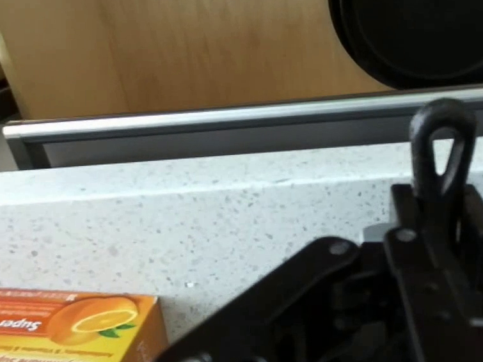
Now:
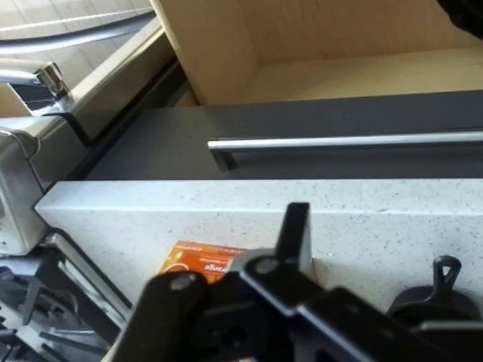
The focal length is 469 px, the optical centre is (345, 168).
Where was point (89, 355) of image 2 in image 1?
out of view
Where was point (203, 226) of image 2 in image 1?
out of view
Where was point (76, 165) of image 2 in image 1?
out of view
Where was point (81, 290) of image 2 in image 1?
out of view
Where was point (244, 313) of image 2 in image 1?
on the gripper
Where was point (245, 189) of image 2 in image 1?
[47, 176]
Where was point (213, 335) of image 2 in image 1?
on the gripper
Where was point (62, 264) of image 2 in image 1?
out of view
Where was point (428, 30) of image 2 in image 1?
[334, 82]
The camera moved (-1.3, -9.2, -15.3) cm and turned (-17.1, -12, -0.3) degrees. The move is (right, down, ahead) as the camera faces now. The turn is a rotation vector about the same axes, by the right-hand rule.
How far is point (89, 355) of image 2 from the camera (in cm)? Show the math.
Same point in image 1: out of view, so can't triangulate
Depth by eye ≈ 63.8 cm
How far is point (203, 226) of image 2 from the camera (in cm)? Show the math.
Same point in image 1: out of view, so can't triangulate
Depth by eye ≈ 42.5 cm
